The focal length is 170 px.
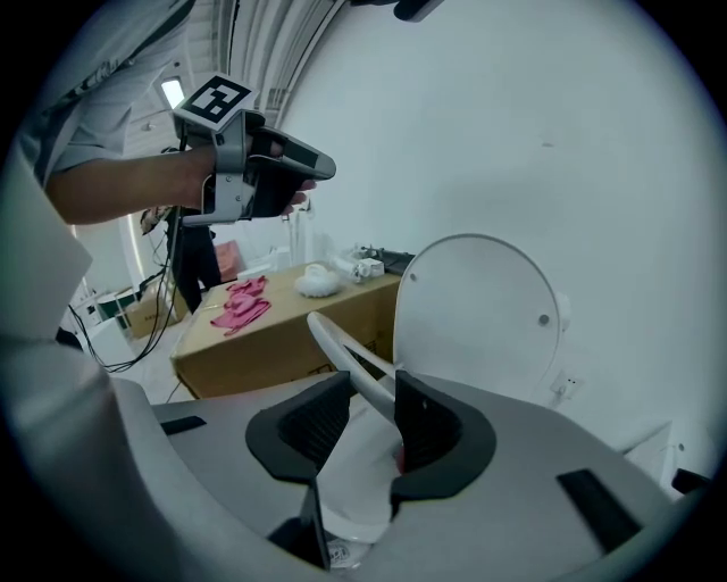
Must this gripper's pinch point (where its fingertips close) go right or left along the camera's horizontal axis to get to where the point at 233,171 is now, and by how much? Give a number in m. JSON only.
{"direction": "left", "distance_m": 0.124}

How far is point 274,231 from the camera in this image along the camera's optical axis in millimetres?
2450

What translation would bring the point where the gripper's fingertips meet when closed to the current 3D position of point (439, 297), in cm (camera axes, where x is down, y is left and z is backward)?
(-4.0, -15.4, -23.1)

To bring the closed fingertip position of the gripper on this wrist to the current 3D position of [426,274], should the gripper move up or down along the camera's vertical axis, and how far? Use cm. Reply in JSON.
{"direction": "up", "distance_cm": 8.8}

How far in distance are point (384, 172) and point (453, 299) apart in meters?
0.579

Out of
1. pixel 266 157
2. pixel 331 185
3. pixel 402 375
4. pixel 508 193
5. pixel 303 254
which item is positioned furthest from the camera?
pixel 303 254

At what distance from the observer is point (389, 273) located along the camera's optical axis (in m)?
0.652

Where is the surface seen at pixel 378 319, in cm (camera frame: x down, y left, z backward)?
(9.5, -3.7, -55.7)

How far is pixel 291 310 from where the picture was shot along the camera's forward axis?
1.386ft

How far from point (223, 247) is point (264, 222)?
98.1 centimetres

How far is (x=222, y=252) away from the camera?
2.527m

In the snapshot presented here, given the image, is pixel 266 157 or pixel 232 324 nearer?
pixel 266 157

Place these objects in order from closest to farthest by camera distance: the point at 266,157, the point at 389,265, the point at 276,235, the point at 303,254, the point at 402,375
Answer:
the point at 402,375
the point at 266,157
the point at 389,265
the point at 303,254
the point at 276,235

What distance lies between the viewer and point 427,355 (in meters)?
0.390

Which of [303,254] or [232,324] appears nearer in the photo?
[232,324]

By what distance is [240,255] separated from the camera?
103.02 inches

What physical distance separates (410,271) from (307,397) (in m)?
0.349

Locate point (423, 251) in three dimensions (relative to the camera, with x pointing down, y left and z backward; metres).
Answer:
(-0.082, -0.116, -0.347)

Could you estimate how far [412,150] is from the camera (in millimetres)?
469

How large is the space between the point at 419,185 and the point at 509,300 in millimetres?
458

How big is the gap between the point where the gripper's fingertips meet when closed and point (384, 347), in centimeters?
53.4

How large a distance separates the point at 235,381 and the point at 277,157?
0.470 metres

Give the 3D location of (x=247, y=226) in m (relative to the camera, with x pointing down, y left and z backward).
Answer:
(-1.110, 2.083, -2.511)

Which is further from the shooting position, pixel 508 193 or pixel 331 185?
pixel 331 185

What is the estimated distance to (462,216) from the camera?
0.421m

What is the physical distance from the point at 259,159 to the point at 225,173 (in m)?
0.039

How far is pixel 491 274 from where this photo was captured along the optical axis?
0.240 meters
